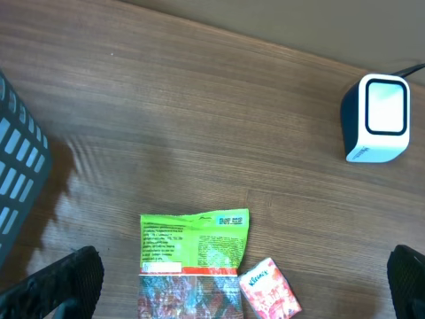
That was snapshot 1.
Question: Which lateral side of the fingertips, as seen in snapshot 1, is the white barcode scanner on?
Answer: Right

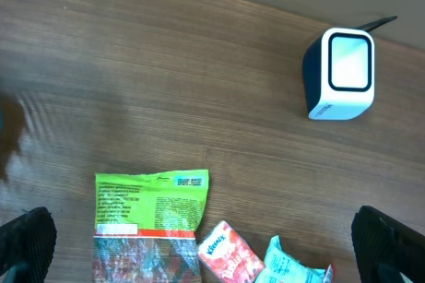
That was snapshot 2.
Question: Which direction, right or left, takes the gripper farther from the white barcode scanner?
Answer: Left

